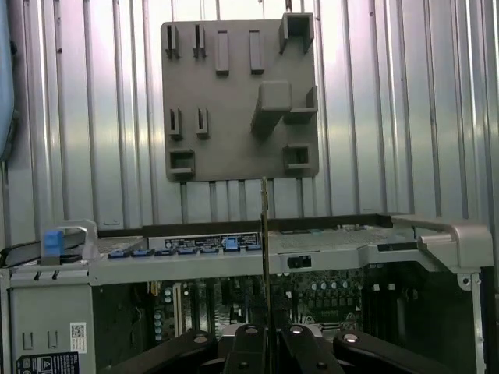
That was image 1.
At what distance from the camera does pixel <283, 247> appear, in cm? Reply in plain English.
It's about 28.5 cm away.

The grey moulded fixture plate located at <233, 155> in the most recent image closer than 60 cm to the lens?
yes

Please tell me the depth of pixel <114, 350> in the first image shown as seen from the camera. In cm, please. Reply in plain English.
It's 29.2 cm away.

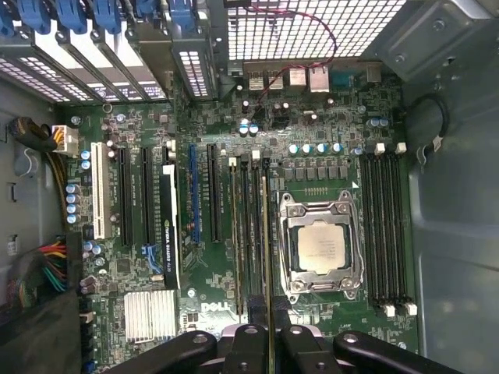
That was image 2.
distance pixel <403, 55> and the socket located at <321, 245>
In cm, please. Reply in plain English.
Roughly 16.8 cm.

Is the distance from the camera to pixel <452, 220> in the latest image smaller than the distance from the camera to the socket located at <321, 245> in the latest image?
yes

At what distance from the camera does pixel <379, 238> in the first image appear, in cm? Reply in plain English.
It's 30.2 cm away.

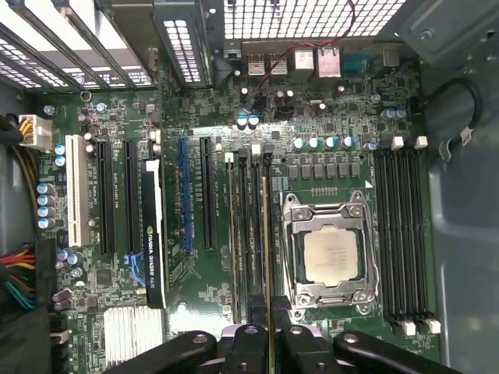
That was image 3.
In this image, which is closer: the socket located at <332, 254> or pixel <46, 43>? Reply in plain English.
The closer one is pixel <46, 43>.

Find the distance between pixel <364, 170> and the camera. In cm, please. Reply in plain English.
I'd say 25.8 cm.

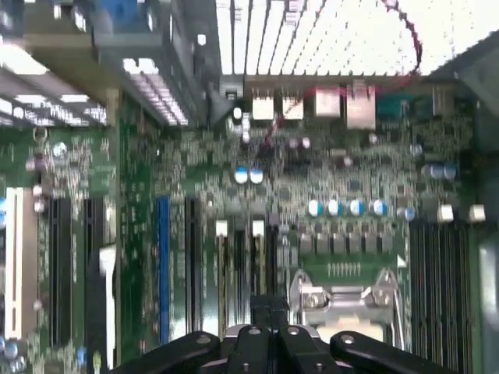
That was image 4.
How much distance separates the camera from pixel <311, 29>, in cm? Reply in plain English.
11.7 cm from the camera.

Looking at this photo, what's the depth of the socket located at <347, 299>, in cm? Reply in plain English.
That's 19.3 cm.

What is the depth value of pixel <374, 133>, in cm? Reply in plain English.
Estimated at 20.1 cm.

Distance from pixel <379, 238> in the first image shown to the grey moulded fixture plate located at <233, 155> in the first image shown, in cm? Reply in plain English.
Around 21.0 cm, point to point.

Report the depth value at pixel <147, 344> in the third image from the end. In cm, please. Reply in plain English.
Somewhere near 27.8 cm.

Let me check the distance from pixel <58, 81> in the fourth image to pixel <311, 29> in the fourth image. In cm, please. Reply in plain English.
Close to 10.0 cm.

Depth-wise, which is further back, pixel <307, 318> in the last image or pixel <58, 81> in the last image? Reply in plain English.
Pixel <307, 318> in the last image, it's more distant.

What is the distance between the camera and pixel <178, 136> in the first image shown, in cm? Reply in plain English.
It's about 40.0 cm away.

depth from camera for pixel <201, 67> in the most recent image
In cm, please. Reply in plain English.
About 14.7 cm.

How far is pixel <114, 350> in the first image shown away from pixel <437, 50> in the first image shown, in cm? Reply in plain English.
Estimated: 55.4 cm.

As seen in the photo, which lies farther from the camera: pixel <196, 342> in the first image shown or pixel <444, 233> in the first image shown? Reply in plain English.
Pixel <444, 233> in the first image shown, by depth.

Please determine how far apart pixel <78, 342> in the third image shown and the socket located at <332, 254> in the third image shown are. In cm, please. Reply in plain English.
Approximately 21.4 cm.

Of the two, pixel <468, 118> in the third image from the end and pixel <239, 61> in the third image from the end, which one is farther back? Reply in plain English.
Pixel <239, 61> in the third image from the end, by depth.

